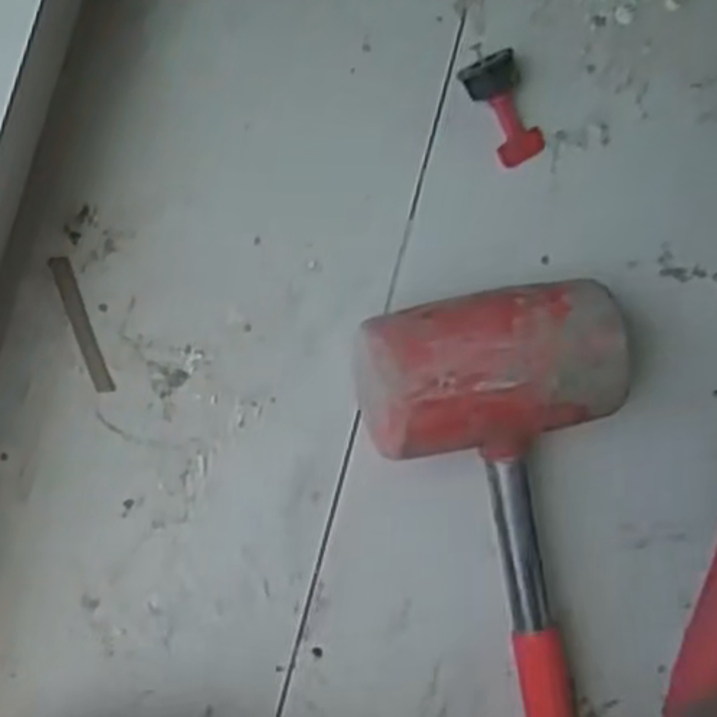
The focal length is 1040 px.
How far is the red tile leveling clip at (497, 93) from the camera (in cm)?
54.5
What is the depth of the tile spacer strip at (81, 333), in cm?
51.2
